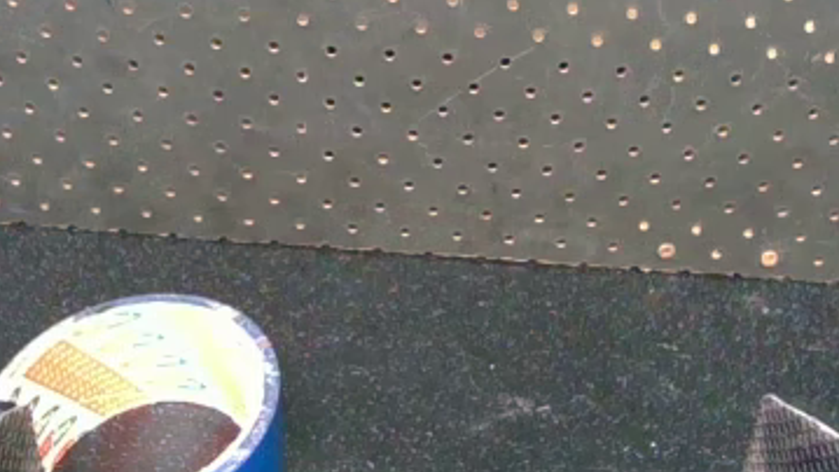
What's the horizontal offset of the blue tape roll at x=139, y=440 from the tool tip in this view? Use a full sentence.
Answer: In the left-right direction, the blue tape roll at x=139, y=440 is displaced from the claw by 0.096 m left.
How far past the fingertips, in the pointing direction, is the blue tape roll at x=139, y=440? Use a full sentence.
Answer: Only counting the approach direction, the blue tape roll at x=139, y=440 is forward of the fingertip plane by 0.125 m.
